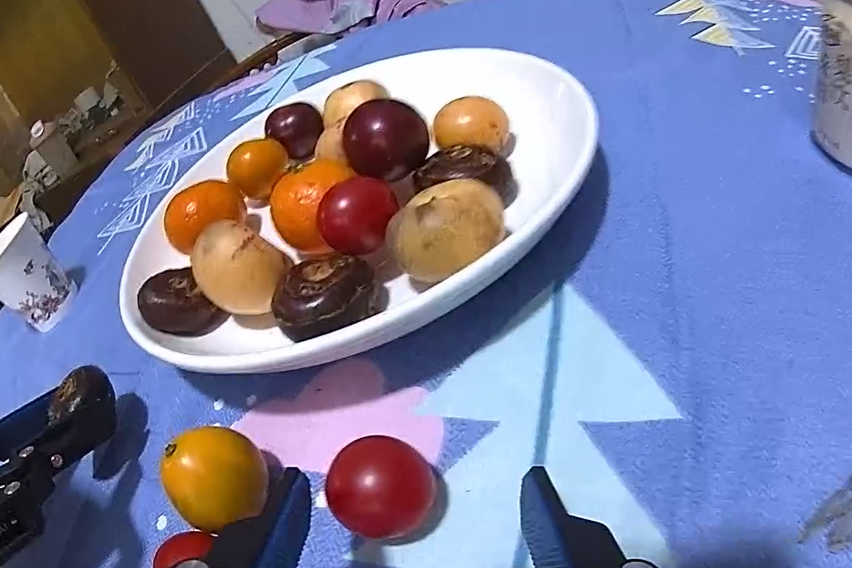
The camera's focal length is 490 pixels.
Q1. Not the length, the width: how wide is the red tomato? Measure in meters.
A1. Around 0.032 metres

